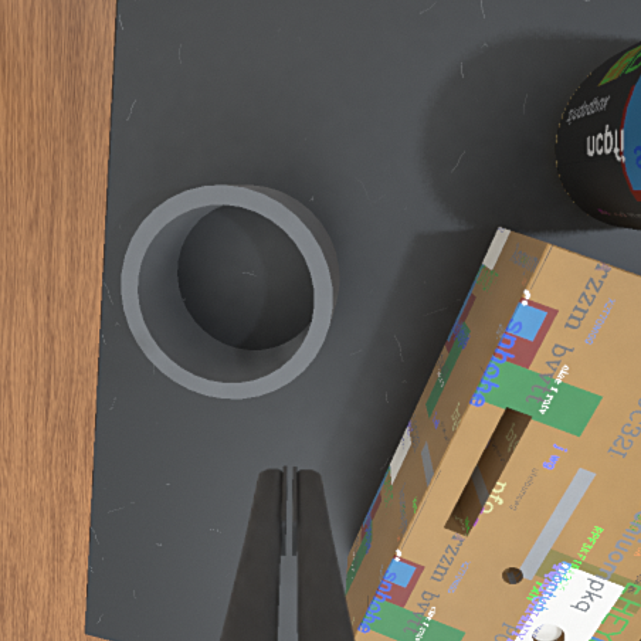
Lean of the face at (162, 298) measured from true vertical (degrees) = 0
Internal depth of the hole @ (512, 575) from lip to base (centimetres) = 0.7
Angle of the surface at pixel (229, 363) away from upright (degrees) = 0
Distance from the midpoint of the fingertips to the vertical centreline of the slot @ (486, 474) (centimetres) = 7.9
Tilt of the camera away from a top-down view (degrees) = 15
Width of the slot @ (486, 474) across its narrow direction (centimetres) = 1.0
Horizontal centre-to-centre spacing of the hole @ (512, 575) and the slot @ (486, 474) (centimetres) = 4.6
